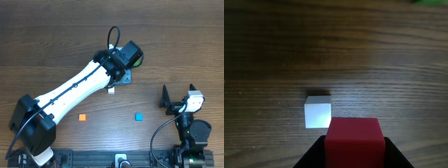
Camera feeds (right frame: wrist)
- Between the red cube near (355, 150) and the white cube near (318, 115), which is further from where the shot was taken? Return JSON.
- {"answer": "white cube"}
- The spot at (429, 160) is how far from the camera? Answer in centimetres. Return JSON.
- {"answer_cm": 23}
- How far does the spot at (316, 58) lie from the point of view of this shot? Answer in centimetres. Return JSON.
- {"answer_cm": 20}
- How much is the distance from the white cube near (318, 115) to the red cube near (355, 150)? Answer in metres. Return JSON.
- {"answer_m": 0.10}
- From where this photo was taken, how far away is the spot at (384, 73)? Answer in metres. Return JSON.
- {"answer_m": 0.21}
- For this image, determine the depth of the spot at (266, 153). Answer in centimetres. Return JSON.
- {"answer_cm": 23}
